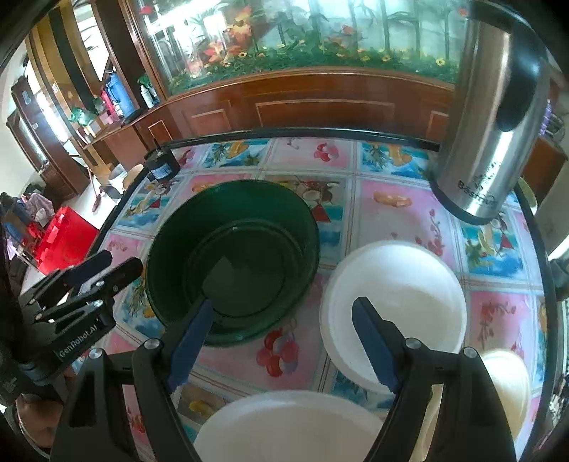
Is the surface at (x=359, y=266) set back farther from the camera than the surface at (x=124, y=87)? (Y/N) N.
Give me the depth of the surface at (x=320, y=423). 118 mm.
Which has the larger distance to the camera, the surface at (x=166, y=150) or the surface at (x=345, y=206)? The surface at (x=166, y=150).
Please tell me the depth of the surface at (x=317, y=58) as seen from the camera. 710 mm.
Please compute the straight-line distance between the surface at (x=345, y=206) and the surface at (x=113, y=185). 1935 mm.
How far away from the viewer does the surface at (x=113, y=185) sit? 1408 mm.
